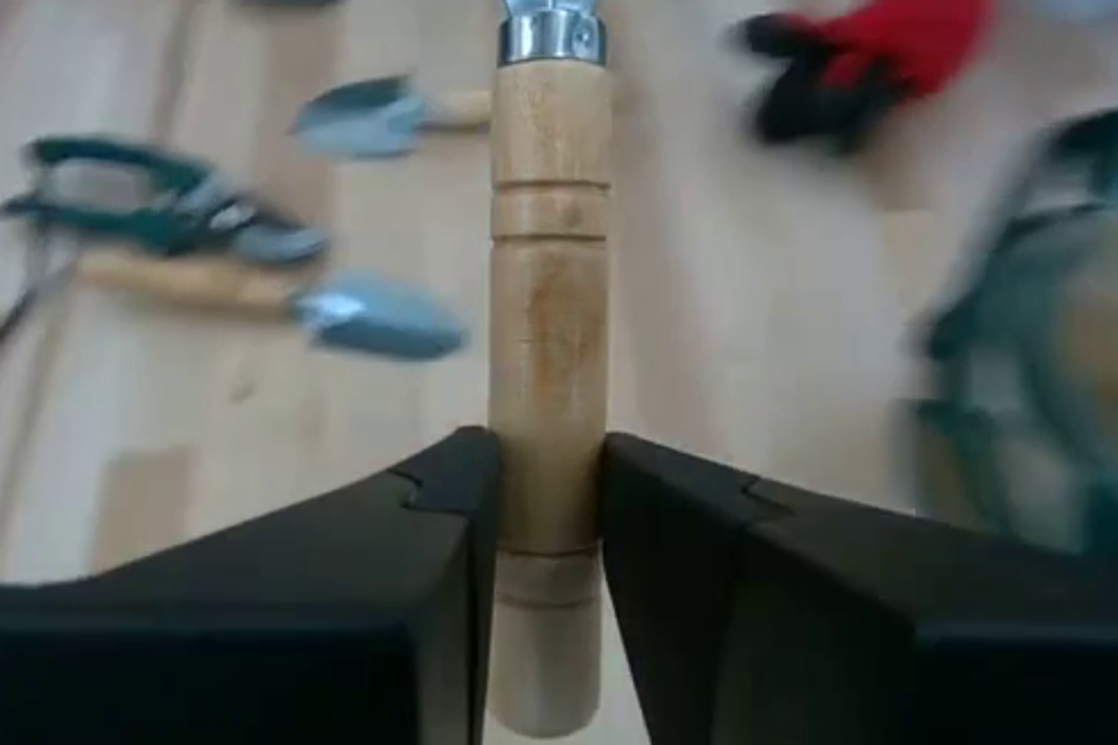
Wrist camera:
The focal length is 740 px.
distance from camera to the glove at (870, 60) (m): 0.353
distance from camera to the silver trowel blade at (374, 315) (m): 0.339
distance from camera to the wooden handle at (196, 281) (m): 0.336
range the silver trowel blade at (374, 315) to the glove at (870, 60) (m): 0.266
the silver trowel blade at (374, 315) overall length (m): 0.081
